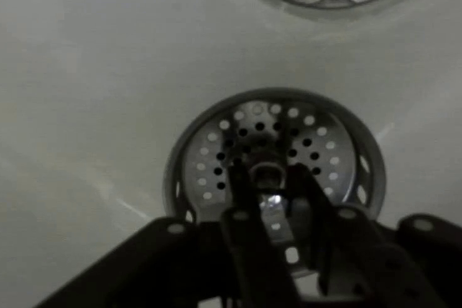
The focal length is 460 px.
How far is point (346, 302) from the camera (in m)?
0.096
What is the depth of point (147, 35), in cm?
22.2
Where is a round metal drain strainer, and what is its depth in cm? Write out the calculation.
Position in the image: (273, 129)
Endpoints: (170, 156), (380, 152)
Span in the image = √((380 - 170)² + (156 - 152)²) = 210 px
Real span ≈ 8.4 cm
Distance from the camera = focal length · real span / span in the image = 460 · 8.4 / 210 = 18.4 cm
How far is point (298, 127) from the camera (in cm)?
17.8
